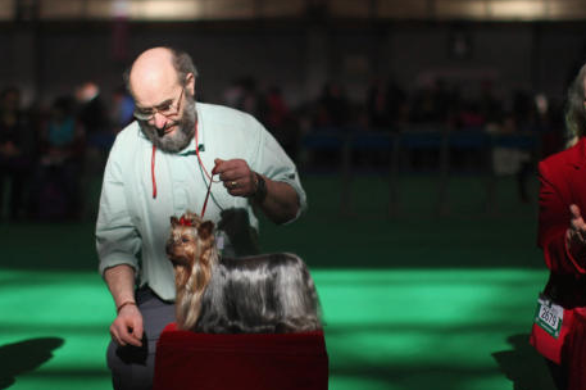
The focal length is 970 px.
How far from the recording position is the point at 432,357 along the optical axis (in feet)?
15.6

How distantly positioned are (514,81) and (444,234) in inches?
588

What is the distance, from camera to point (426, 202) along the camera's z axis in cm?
1285

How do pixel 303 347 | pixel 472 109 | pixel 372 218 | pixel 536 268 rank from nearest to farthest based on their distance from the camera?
pixel 303 347, pixel 536 268, pixel 372 218, pixel 472 109

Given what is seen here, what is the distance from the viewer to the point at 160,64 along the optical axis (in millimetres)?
3236

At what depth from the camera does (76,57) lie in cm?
2318

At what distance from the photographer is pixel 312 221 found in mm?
10586

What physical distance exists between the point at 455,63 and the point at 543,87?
2.15 metres

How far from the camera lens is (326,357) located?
3.20 meters

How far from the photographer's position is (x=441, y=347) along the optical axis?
4.95 m

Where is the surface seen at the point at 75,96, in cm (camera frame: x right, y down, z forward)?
(-529, -238, 2331)

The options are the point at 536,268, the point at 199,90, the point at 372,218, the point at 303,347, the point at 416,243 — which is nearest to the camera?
the point at 303,347

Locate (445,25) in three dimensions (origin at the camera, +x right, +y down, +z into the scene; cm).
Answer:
(368, -412, 2357)

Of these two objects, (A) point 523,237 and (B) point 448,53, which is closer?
(A) point 523,237

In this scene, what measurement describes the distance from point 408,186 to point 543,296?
11.8 metres

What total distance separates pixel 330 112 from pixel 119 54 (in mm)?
3930

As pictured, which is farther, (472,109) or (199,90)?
(472,109)

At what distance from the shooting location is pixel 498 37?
2351cm

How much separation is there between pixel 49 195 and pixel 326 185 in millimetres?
6797

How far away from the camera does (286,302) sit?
3226 millimetres

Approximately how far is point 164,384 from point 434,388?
4.55ft

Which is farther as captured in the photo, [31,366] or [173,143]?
[31,366]

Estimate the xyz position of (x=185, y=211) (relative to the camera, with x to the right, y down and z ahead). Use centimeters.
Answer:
(-38, 6, 344)
